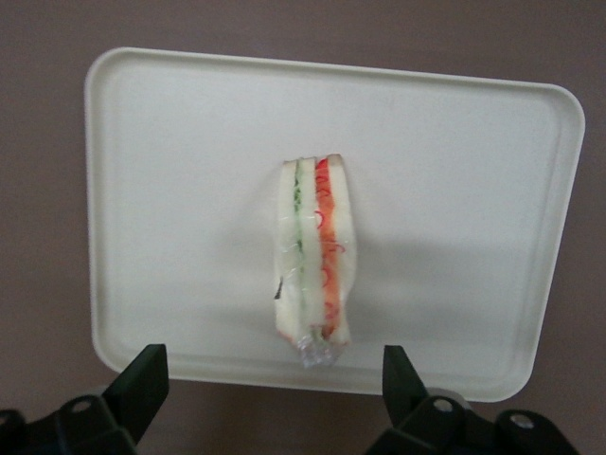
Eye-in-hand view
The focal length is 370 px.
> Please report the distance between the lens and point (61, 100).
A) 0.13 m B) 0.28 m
B)
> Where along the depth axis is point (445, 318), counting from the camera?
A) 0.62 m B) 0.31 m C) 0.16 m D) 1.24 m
B)
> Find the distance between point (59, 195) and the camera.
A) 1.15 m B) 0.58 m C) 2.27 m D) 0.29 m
D)
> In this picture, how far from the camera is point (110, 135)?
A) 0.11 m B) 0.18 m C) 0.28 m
C)
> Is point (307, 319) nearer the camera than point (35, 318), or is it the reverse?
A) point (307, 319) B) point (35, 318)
A)
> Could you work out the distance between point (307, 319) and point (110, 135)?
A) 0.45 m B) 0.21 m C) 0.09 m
B)
